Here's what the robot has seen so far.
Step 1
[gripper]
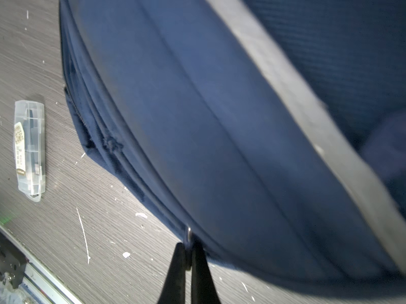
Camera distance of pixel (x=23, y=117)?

Pixel (x=23, y=117) sits about 221 mm away.

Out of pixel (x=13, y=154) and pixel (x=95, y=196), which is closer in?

Pixel (x=95, y=196) is the nearer one.

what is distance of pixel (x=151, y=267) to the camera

The depth is 211 mm.

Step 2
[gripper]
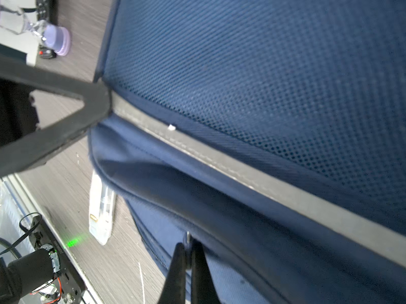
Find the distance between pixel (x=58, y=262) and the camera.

Roughly 317 mm from the viewpoint.

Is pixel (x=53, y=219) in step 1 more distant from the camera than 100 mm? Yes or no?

Yes.

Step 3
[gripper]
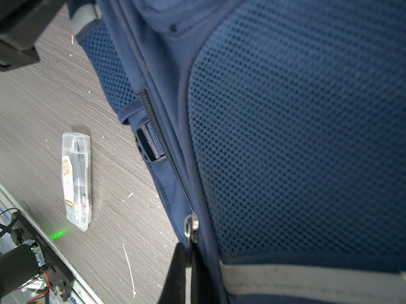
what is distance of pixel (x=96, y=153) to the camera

Looks like 227 mm.

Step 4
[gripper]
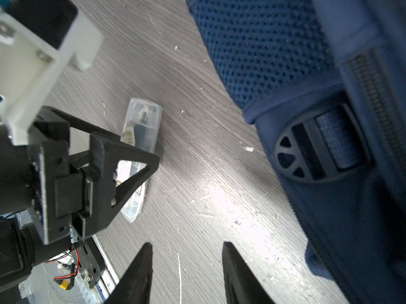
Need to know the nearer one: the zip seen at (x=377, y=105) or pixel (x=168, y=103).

The zip seen at (x=377, y=105), I think.

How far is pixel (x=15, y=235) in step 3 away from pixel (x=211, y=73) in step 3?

About 507 mm apart.

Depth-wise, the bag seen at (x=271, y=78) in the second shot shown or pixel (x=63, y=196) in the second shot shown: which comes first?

The bag seen at (x=271, y=78) in the second shot shown is the nearer one.

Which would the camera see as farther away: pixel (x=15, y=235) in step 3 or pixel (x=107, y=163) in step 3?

Pixel (x=15, y=235) in step 3, it's more distant.

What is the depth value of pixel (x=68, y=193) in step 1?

About 236 mm.

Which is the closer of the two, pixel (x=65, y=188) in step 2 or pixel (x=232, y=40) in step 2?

Pixel (x=232, y=40) in step 2, I think.

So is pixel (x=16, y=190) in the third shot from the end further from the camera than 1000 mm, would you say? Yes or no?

No.

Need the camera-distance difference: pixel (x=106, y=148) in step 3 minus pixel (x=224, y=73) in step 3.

Just about 157 mm.

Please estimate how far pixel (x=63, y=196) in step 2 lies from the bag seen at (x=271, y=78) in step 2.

Somewhere around 415 mm.

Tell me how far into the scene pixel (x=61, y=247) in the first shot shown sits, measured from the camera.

249 mm.

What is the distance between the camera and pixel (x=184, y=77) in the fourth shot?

Approximately 165 mm.

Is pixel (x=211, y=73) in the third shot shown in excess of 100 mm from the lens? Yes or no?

No.

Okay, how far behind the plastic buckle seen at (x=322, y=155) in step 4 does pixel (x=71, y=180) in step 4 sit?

Around 24 mm, I think.

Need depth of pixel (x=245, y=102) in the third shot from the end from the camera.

Depth: 66 mm.

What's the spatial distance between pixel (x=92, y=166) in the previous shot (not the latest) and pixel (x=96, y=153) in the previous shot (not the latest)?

~23 mm

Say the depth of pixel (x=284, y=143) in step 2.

64 mm or so.

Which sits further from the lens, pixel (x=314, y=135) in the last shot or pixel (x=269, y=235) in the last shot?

Pixel (x=269, y=235) in the last shot is further away.

